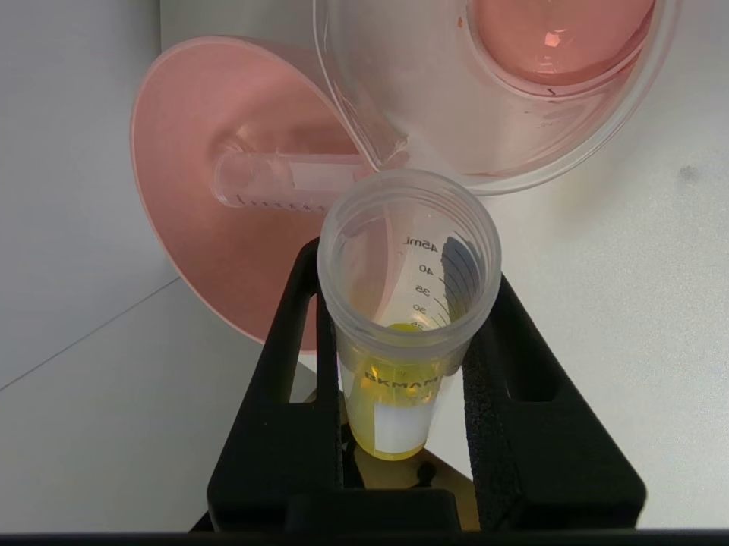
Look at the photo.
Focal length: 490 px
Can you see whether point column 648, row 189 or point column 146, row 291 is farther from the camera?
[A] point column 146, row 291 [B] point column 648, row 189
[A]
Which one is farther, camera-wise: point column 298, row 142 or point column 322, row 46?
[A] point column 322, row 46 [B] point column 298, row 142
[B]
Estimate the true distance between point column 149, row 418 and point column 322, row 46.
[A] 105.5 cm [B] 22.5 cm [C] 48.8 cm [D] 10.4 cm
[C]
